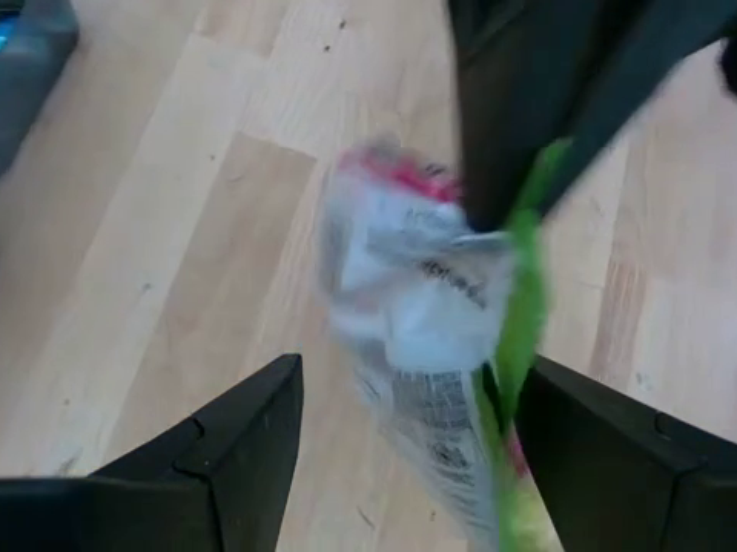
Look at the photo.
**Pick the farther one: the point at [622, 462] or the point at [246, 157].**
The point at [246, 157].

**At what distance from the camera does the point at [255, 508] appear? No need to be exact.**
Approximately 7 cm.

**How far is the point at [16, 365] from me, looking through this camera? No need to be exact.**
Approximately 24 cm.

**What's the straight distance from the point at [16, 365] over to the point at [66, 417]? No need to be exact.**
Approximately 4 cm.

